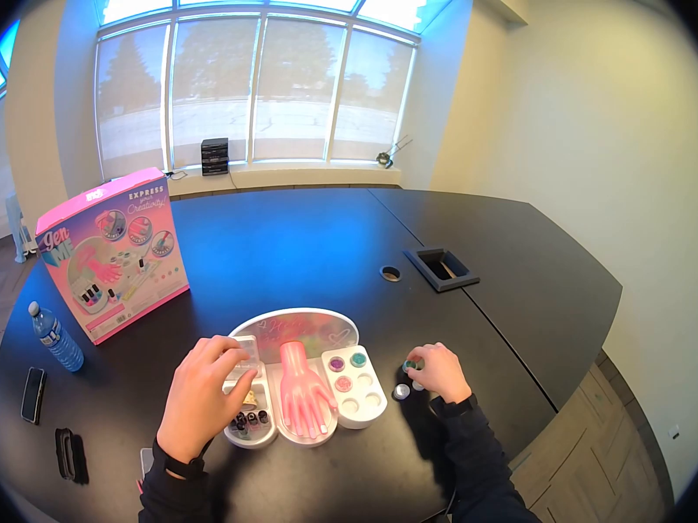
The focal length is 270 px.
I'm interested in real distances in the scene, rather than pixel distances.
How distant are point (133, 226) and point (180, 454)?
1.399 feet

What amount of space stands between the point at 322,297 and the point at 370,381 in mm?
260

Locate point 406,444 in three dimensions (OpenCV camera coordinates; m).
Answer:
(0.106, 0.334, 0.400)

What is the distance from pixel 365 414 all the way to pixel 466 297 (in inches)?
19.10

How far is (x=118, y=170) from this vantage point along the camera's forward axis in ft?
6.027

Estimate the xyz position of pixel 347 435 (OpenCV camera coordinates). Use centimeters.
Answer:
(-0.2, 31.0, 40.6)

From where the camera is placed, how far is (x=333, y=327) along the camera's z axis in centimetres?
52.5

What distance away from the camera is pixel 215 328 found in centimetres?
54.9

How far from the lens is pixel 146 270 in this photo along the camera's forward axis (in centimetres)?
46.1

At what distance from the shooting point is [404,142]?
277.3cm

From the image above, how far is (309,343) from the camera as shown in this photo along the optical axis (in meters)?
0.505

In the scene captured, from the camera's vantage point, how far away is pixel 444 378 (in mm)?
418

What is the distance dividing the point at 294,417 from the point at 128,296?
43.9 cm

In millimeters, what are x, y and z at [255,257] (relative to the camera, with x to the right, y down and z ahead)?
(-283, -12, 781)

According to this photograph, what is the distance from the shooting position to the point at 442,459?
373 mm

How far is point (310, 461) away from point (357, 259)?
58.6 cm

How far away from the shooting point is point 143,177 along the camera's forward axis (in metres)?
0.381
